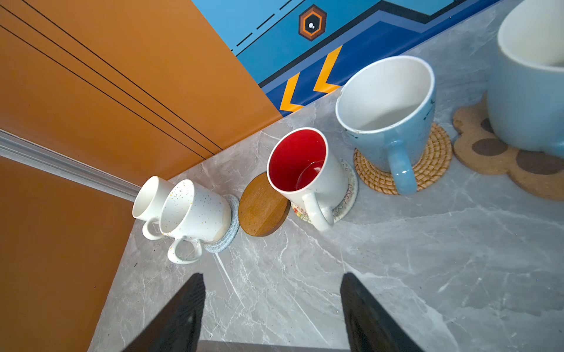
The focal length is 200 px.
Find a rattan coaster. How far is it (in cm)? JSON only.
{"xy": [431, 166], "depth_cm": 22.7}
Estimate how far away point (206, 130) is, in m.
0.501
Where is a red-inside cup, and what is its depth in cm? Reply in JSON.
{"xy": [296, 162], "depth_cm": 29.0}
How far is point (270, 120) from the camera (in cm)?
47.4
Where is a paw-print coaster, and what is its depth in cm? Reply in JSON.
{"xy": [476, 142], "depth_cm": 21.1}
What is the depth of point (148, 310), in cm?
41.4
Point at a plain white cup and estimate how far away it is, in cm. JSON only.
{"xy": [196, 210], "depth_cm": 30.8}
